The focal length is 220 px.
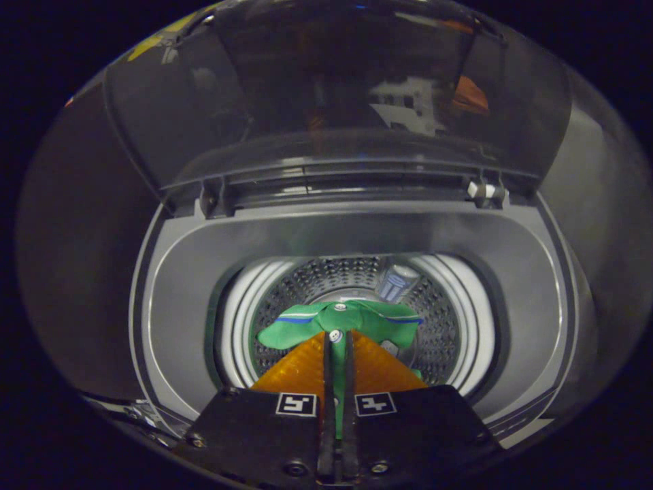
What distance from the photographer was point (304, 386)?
7.7cm

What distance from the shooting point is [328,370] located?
0.295 feet

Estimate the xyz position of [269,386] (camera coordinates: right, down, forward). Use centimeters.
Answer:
(-2.8, 7.3, 7.7)

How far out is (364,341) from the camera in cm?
12.2

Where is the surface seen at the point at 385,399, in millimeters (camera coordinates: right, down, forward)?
(20, 65, 58)

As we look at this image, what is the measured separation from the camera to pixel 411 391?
61 mm

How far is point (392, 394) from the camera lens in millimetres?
61

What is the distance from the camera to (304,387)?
7.6cm

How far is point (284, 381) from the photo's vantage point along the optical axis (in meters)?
0.081

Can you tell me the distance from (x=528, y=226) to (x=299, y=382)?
190 millimetres

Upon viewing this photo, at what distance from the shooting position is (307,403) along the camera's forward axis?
2.27 inches

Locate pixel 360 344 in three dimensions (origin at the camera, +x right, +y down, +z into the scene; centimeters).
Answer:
(1.9, 6.9, 11.8)

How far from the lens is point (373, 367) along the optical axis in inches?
3.58
